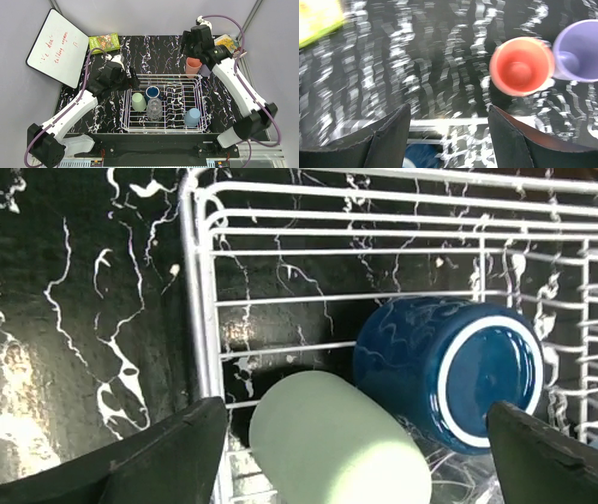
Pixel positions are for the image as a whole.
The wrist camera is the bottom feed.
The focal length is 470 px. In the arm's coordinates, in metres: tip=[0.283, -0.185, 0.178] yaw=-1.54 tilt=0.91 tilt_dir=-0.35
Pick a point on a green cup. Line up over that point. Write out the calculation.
Green cup: pixel (338, 462)
Going straight down, the gripper lands at: (246, 367)
Gap right in the image ≈ 0.013 m
Gap up in the image ≈ -0.030 m
Image right, in the arm's axes = (cos(yaw), sin(yaw)) = (cos(-1.54), sin(-1.54)) = (0.031, -1.000)
Image up, in the arm's axes = (-sin(yaw), cos(yaw)) = (1.000, 0.031)
Move = gap right × image right + gap up × image up = 0.013 × (0.031, -1.000) + (-0.030) × (1.000, 0.031) = (-0.030, -0.014) m
Goal = tip + move = (0.283, -0.185) + (-0.030, -0.014) = (0.253, -0.199) m
Distance to move = √((-0.030)² + (-0.014)²) = 0.033 m
Lined up to begin with (within 0.02 m)? 0.033 ≥ 0.02, so no
